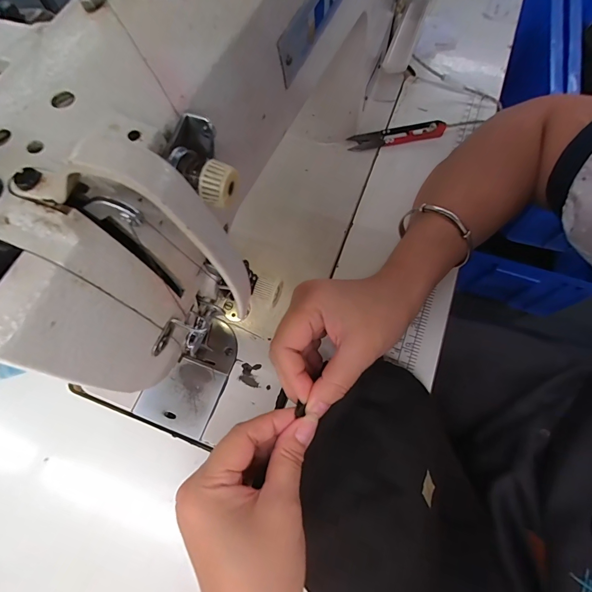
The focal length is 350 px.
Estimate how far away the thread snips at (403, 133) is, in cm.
39.9
